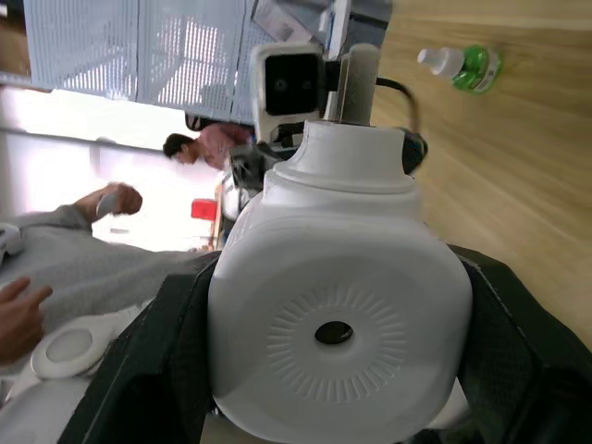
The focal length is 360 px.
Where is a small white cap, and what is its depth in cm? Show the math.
Location: (445, 62)
Edges: (417, 57), (463, 65)
Size in the image = sqrt((463 - 417)^2 + (65 - 57)^2) = 47 px
Real size ≈ 4.7 cm
Distance from the camera = focal length * real size / size in the image = 360 * 4.7 / 47 = 36.0 cm
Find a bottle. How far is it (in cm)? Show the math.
Location: (472, 67)
Edges: (421, 51), (496, 76)
Size in the image = sqrt((496 - 421)^2 + (76 - 51)^2) = 79 px
Real size ≈ 8.4 cm
Distance from the camera = focal length * real size / size in the image = 360 * 8.4 / 79 = 38.3 cm
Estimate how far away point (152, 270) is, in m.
0.833
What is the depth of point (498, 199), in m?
0.356
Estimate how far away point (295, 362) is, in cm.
8.0
